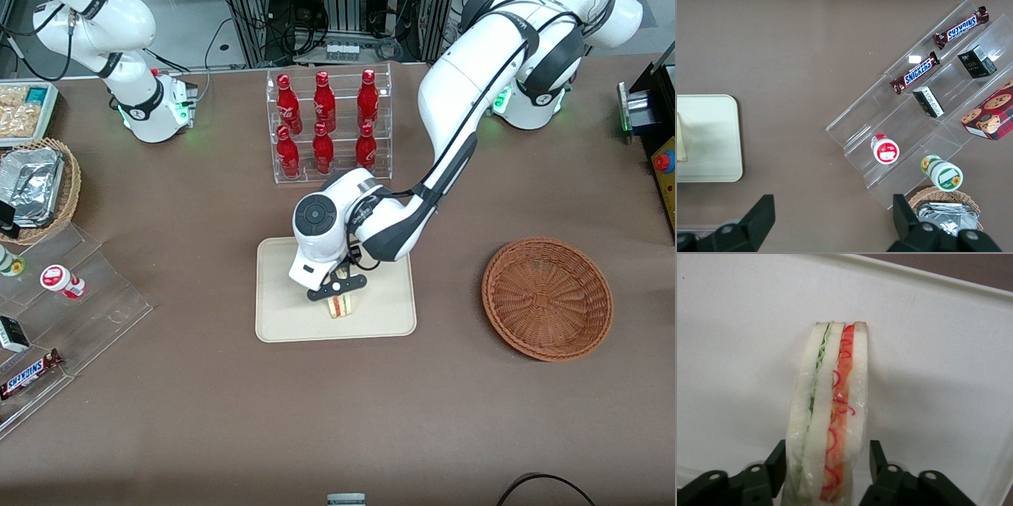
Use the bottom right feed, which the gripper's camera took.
**What's farther from the viewpoint: the surface at (889, 474) or the surface at (865, 361)?**
surface at (865, 361)

**Need the closer of the surface at (824, 420) and the surface at (980, 434) to the camera.**
surface at (824, 420)

**Out of the surface at (929, 315) and the sandwich located at (829, 417), which one is the farther away?**
surface at (929, 315)

**Taking depth into account, what's the distance between the surface at (889, 474) and the sandwich located at (829, 417) (mm)? Leave out the unit.**
46

**distance from camera to the surface at (796, 290) (mm)? Leave out the unit.**
183

